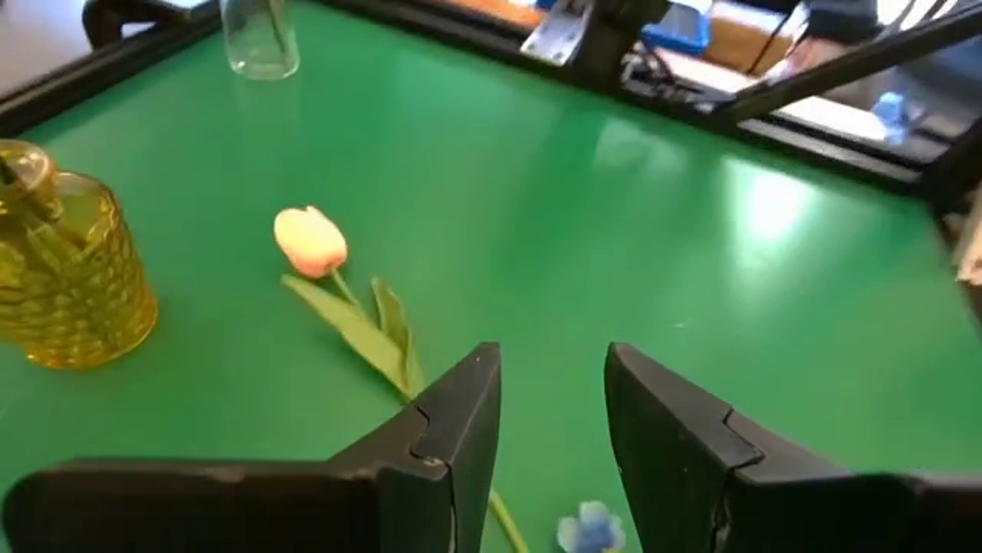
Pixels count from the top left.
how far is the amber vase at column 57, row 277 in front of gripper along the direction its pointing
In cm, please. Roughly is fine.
~10 centimetres.
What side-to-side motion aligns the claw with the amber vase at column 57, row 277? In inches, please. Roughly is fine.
Left by 8 inches.
